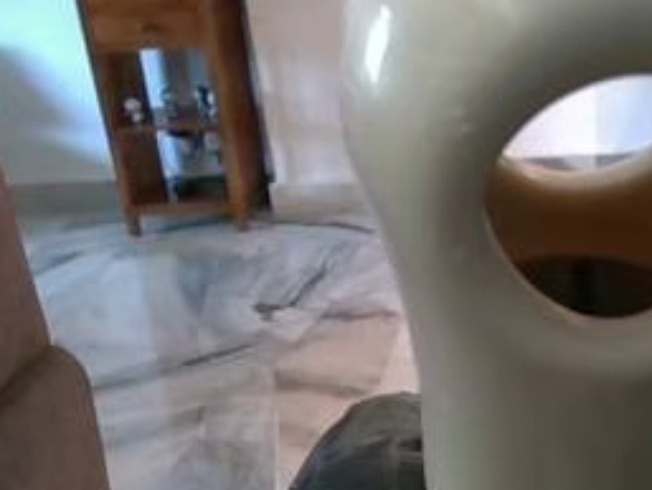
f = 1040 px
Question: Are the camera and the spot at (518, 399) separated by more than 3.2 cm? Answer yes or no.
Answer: yes

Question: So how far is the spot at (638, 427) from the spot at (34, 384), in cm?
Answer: 98.5

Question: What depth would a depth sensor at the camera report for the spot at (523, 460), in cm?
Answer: 6.3

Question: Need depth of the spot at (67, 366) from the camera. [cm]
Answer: 104.7

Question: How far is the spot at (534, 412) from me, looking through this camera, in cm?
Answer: 6.1

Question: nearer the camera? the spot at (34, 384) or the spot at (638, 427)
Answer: spot at (638, 427)

